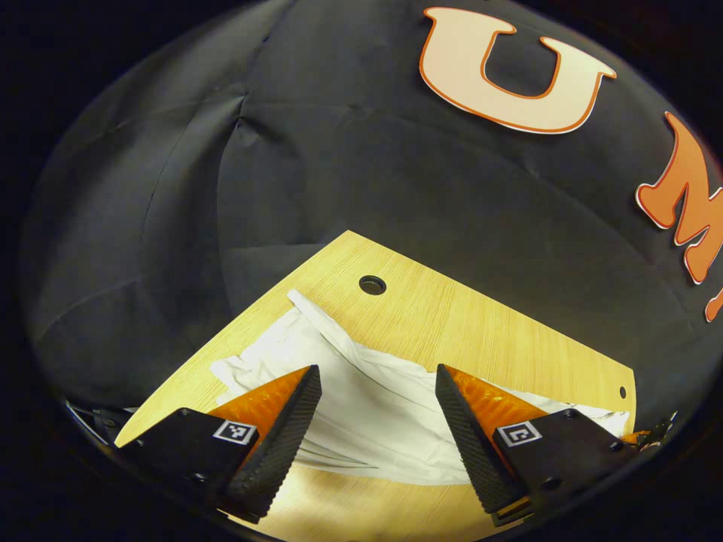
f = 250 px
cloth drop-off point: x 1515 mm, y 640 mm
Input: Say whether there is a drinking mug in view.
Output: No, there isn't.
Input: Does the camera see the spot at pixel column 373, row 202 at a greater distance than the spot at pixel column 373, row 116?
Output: Yes
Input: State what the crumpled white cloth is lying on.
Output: The white cloth is lying on the light wooden table.
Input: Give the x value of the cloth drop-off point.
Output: 1515 mm
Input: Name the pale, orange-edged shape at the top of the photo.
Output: It is a large letter U.
